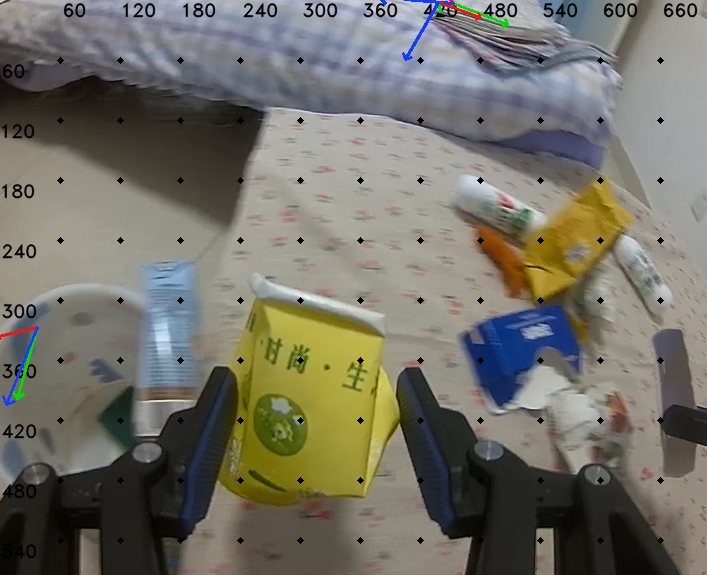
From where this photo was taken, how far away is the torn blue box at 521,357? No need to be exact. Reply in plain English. 27 cm or so.
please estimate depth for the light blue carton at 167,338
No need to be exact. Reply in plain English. Maybe 21 cm.
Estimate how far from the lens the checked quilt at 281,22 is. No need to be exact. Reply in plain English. It's 48 cm away.
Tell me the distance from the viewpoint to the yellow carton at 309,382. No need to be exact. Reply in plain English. It's roughly 11 cm from the lens.
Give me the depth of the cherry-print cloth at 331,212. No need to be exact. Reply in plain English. The camera is 35 cm from the cherry-print cloth at 331,212.
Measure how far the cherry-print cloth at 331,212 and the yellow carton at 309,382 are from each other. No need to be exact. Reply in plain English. Straight line: 25 cm.
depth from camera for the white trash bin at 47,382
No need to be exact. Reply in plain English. The depth is 28 cm.
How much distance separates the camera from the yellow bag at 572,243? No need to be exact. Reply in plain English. Maybe 31 cm.
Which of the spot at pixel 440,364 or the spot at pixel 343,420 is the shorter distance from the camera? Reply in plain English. It looks like the spot at pixel 343,420 is nearer.
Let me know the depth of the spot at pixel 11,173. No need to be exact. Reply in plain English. About 67 cm from the camera.
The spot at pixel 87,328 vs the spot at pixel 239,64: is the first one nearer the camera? Yes
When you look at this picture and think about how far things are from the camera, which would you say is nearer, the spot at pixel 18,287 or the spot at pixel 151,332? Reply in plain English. Looks like the spot at pixel 151,332.
